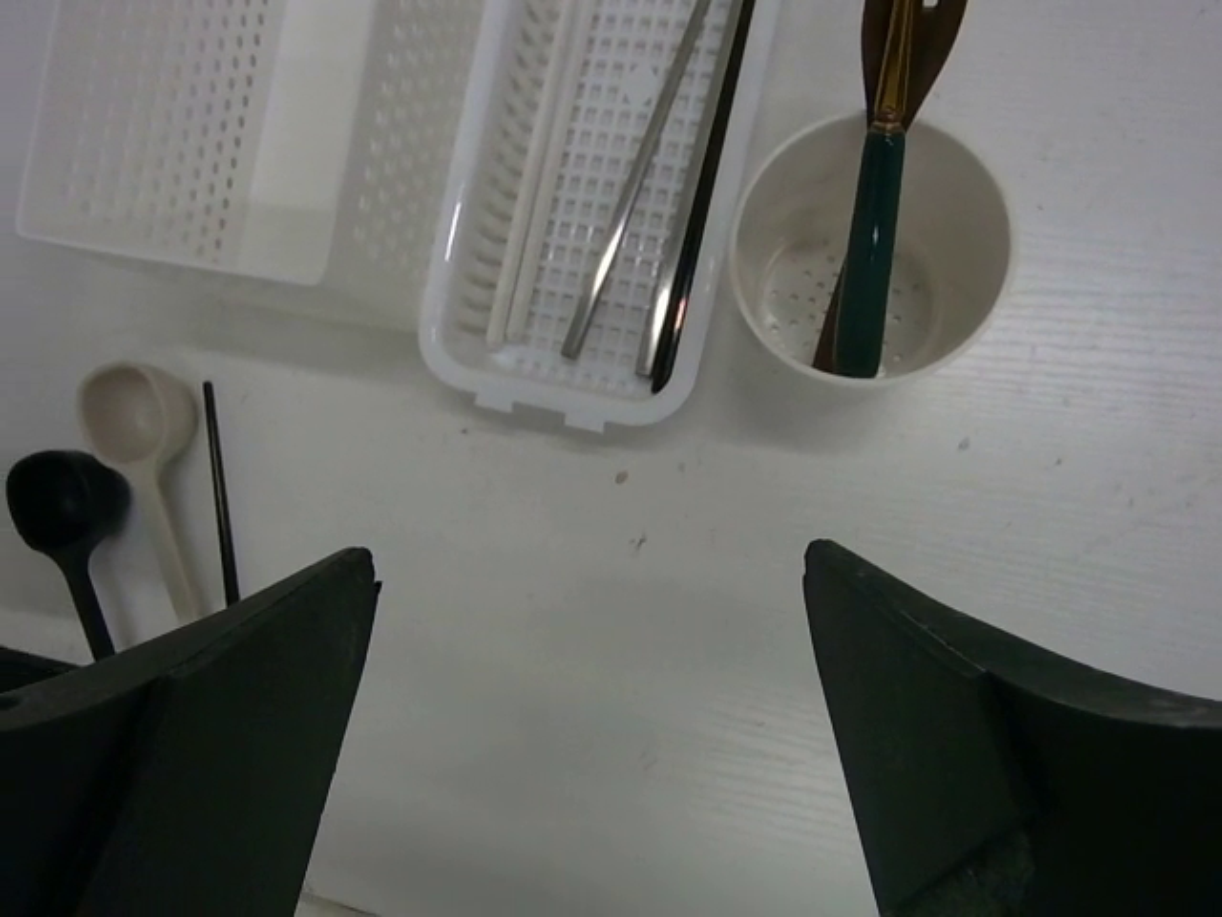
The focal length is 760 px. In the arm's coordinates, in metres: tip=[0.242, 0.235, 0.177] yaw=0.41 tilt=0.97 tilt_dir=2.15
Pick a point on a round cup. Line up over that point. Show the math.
Round cup: pixel (951, 266)
Spot straight below the gripper: (693, 540)
Offset right in the image ≈ 0.092 m
Offset up in the image ≈ 0.090 m
Image right, in the arm's axes = (cos(yaw), sin(yaw)) = (cos(0.41), sin(0.41)) = (0.917, 0.399)
Image up, in the arm's axes = (-sin(yaw), cos(yaw)) = (-0.399, 0.917)
Move = offset right × image right + offset up × image up = 0.092 × (0.917, 0.399) + 0.090 × (-0.399, 0.917) = (0.048, 0.119) m
Goal = tip + move = (0.242, 0.235) + (0.048, 0.119) = (0.290, 0.354) m
Distance to move = √(0.048² + 0.119²) = 0.128 m
Lined up to begin with (within 0.02 m)? 0.128 ≥ 0.02, so no
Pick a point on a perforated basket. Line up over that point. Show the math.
Perforated basket: pixel (256, 148)
Spot straight below the gripper: (693, 540)
Offset right in the image ≈ -0.192 m
Offset up in the image ≈ 0.176 m
Image right, in the arm's axes = (cos(yaw), sin(yaw)) = (cos(0.41), sin(0.41)) = (0.917, 0.399)
Image up, in the arm's axes = (-sin(yaw), cos(yaw)) = (-0.399, 0.917)
Move = offset right × image right + offset up × image up = -0.192 × (0.917, 0.399) + 0.176 × (-0.399, 0.917) = (-0.246, 0.085) m
Goal = tip + move = (0.242, 0.235) + (-0.246, 0.085) = (-0.004, 0.320) m
Distance to move = √((-0.246)² + 0.085²) = 0.260 m
Lined up to begin with (within 0.02 m)? 0.260 ≥ 0.02, so no
